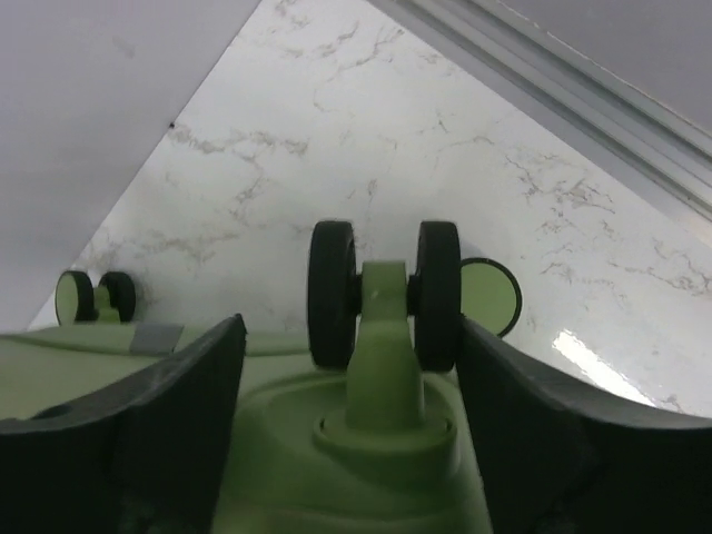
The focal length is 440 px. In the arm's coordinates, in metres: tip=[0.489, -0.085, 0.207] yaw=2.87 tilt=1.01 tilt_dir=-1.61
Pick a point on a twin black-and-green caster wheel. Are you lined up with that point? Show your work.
Twin black-and-green caster wheel: at (80, 303)
Going straight down, the gripper lands at: (348, 328)
Gap right in the image ~ -0.282 m
Gap up in the image ~ 0.016 m
Image right, in the arm's axes = (cos(yaw), sin(yaw)) = (cos(2.87), sin(2.87)) = (-0.963, 0.268)
Image up, in the arm's axes = (-sin(yaw), cos(yaw)) = (-0.268, -0.963)
Move = gap right * image right + gap up * image up = -0.282 * (-0.963, 0.268) + 0.016 * (-0.268, -0.963) = (0.267, -0.091) m
Goal = tip + move = (0.489, -0.085) + (0.267, -0.091) = (0.756, -0.176) m
Distance to move = sqrt(0.267**2 + (-0.091)**2) = 0.282 m
Lined up (within 0.02 m)? 0.282 >= 0.02, so no
